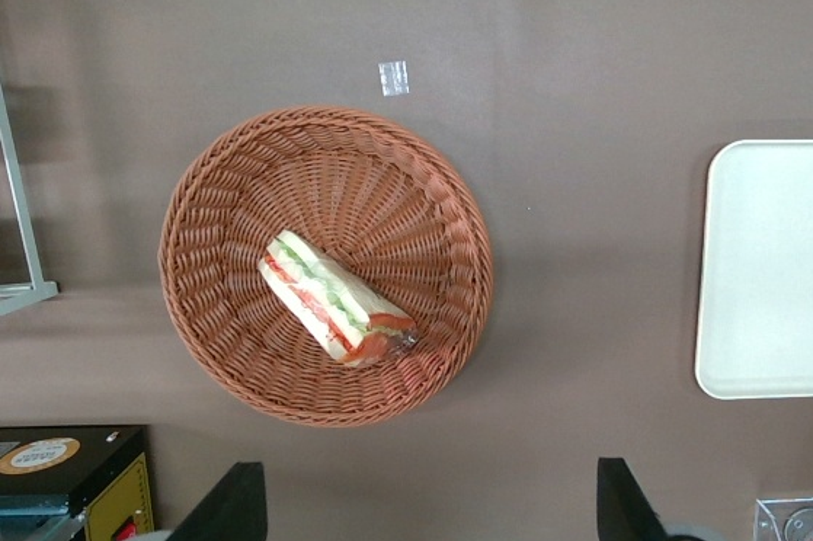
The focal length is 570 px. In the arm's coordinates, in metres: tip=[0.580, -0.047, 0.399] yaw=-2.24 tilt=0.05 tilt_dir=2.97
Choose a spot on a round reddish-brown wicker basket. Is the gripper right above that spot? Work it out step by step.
Round reddish-brown wicker basket: pixel (218, 195)
Spot straight below the gripper: (445, 233)
Error right in the image ≈ -0.204 m
Error up in the image ≈ 0.039 m
Image right, in the arm's axes = (cos(yaw), sin(yaw)) = (cos(-2.24), sin(-2.24)) = (-0.620, -0.784)
Image up, in the arm's axes = (-sin(yaw), cos(yaw)) = (0.784, -0.620)
Move = error right · image right + error up · image up = -0.204 · (-0.620, -0.784) + 0.039 · (0.784, -0.620) = (0.157, 0.136) m
New position = tip + move = (0.580, -0.047) + (0.157, 0.136) = (0.737, 0.089) m
Length of the move = √(0.157² + 0.136²) = 0.208 m
Lined up (within 0.02 m)? 0.208 ≥ 0.02, so no
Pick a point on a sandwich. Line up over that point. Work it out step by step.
Sandwich: pixel (336, 304)
Spot straight below the gripper: (445, 233)
Error right in the image ≈ -0.087 m
Error up in the image ≈ -0.043 m
Image right, in the arm's axes = (cos(yaw), sin(yaw)) = (cos(-2.24), sin(-2.24)) = (-0.620, -0.784)
Image up, in the arm's axes = (-sin(yaw), cos(yaw)) = (0.784, -0.620)
Move = error right · image right + error up · image up = -0.087 · (-0.620, -0.784) + (-0.043) · (0.784, -0.620) = (0.020, 0.095) m
New position = tip + move = (0.580, -0.047) + (0.020, 0.095) = (0.600, 0.048) m
Length of the move = √(0.020² + 0.095²) = 0.097 m
Lined up already (within 0.02 m)? 0.097 ≥ 0.02, so no
